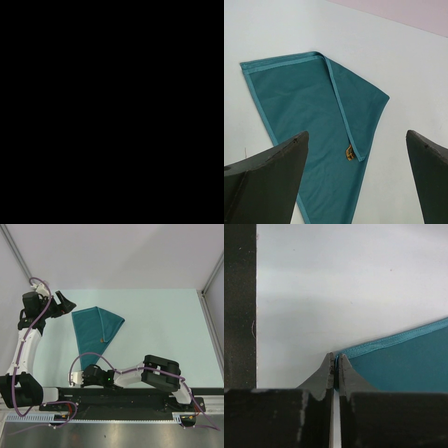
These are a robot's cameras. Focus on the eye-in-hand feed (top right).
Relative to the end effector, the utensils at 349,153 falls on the left.
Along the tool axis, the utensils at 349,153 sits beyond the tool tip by 0.12 meters.
